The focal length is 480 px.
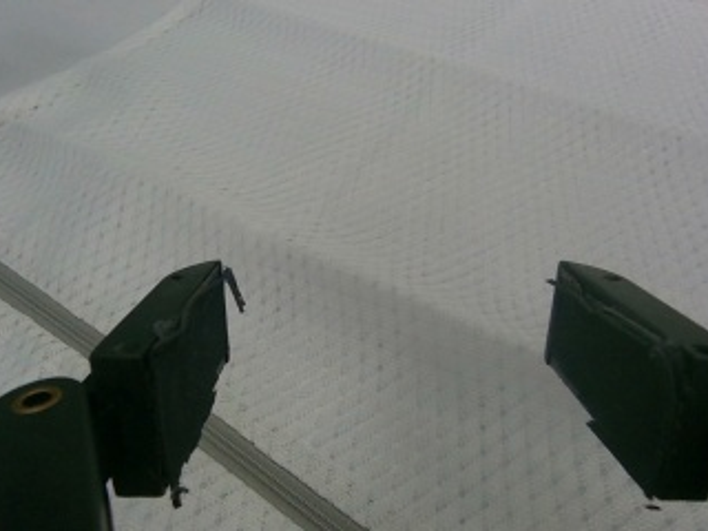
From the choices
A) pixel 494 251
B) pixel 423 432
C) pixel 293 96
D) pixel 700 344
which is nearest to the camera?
pixel 700 344

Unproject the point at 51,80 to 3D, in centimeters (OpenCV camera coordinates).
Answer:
(-17.9, -11.0, 28.0)

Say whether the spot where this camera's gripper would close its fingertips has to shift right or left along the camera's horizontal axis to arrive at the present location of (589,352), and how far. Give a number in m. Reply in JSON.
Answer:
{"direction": "right", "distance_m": 0.035}

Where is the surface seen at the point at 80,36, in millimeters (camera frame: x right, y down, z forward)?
(-179, -150, 309)

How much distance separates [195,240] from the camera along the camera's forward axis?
0.657 ft

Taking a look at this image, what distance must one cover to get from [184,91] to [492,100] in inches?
6.66

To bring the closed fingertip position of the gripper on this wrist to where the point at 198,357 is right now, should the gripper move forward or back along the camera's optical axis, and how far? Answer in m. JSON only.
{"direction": "back", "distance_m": 0.030}

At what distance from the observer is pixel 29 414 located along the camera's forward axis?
62 mm

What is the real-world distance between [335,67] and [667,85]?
179 mm

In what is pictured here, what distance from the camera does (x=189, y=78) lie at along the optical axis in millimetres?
277

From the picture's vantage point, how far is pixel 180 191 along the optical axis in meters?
0.219

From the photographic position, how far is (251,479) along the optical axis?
0.477 feet

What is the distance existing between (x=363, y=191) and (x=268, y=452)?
0.119 meters

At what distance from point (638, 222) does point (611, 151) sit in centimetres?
4.3

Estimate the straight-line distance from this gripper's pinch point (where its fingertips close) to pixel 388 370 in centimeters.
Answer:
6.2

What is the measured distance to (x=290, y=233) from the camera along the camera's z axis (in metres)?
0.201

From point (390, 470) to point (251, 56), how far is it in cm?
24.7

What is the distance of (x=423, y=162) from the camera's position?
0.228m

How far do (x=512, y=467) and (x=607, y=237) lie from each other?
4.13 inches

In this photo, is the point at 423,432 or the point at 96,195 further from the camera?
the point at 96,195

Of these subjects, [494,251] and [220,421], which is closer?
[220,421]

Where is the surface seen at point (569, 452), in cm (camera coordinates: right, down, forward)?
(6.7, 5.8, 15.0)

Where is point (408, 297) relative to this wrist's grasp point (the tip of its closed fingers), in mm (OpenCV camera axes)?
(13, 6, 71)

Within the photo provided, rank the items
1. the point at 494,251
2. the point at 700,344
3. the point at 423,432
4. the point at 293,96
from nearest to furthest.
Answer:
the point at 700,344 < the point at 423,432 < the point at 494,251 < the point at 293,96

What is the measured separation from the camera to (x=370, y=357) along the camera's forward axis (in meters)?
0.170

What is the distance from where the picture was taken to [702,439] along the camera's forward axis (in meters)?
0.069

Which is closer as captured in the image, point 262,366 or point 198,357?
point 198,357
